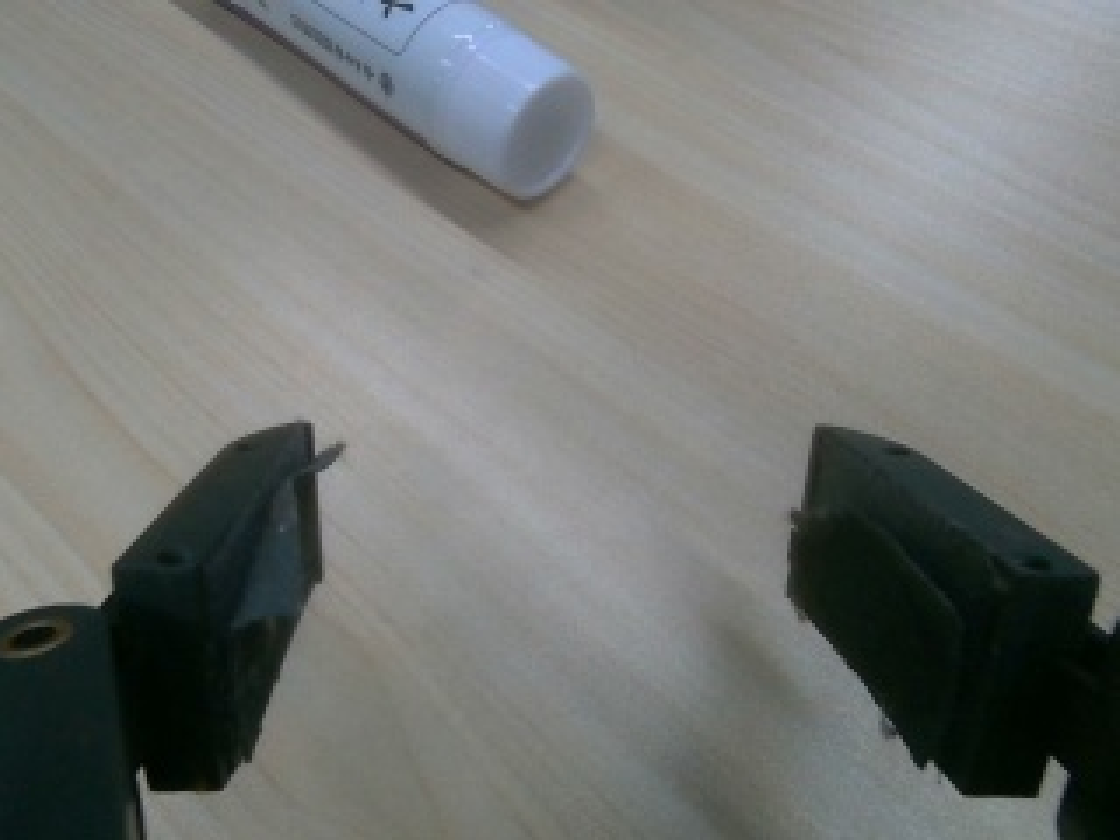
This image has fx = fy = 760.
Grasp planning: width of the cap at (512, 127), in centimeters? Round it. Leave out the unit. 3
